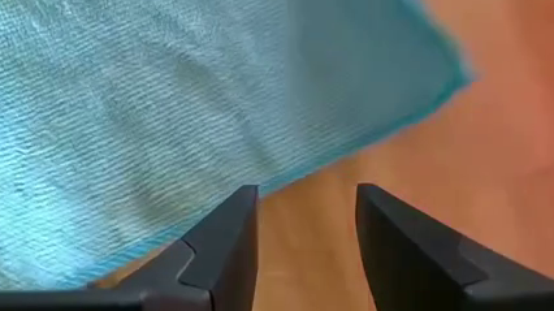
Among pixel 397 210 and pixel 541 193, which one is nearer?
pixel 397 210

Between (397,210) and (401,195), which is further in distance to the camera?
(401,195)

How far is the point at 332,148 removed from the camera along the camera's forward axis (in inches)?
6.23

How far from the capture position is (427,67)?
0.532 ft

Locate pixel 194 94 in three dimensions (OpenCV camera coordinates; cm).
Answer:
(-3.1, -2.3, 15.6)

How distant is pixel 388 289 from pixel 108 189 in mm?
107

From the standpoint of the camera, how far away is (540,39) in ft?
0.543

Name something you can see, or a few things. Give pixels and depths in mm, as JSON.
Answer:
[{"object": "cloth", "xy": [238, 129], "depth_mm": 156}]

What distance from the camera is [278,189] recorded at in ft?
0.512

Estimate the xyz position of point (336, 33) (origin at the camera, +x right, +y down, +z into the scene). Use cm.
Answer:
(2.3, -4.7, 16.0)

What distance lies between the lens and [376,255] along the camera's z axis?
3.63 inches

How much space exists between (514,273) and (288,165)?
0.099 m

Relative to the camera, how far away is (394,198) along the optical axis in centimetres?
9.6

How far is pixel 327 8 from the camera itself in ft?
0.527

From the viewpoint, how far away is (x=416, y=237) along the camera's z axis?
0.076 meters

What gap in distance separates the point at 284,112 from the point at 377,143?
0.122 feet

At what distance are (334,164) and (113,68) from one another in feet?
0.295
